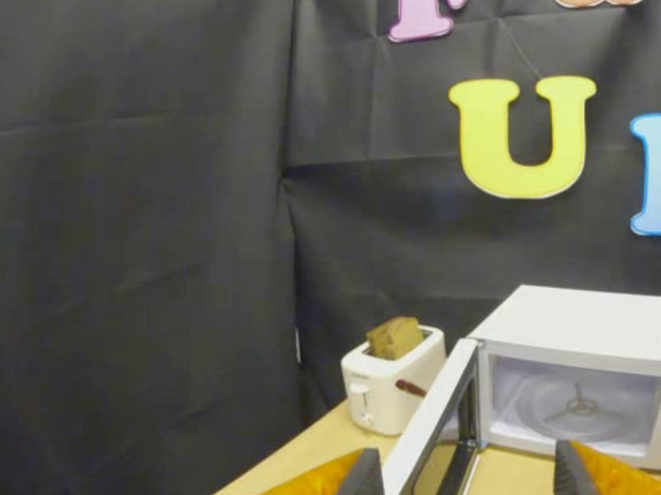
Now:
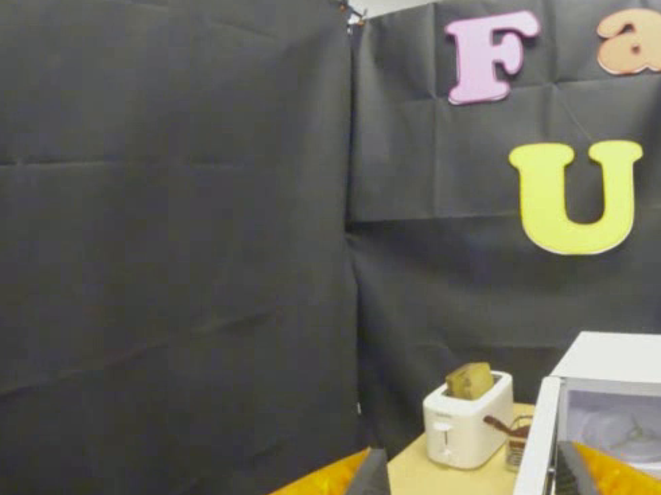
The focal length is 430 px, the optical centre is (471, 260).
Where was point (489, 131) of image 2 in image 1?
[430, 68]
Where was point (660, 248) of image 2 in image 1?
[615, 194]
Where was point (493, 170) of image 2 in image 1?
[433, 108]
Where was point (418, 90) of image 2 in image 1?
[358, 30]
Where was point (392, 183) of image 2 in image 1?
[328, 125]
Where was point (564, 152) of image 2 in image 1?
[509, 88]
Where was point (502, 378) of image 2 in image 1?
[432, 334]
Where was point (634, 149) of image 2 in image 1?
[587, 86]
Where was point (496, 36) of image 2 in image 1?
out of view
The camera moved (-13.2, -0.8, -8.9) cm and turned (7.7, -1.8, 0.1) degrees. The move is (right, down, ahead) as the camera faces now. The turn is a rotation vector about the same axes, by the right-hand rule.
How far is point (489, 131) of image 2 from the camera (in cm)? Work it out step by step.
Same point in image 1: (430, 68)
Lens distortion: too large to triangulate
Depth by eye ≈ 120.2 cm
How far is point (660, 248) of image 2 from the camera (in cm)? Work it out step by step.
Same point in image 1: (615, 194)
Lens distortion: too large to triangulate
Depth by eye ≈ 108.0 cm
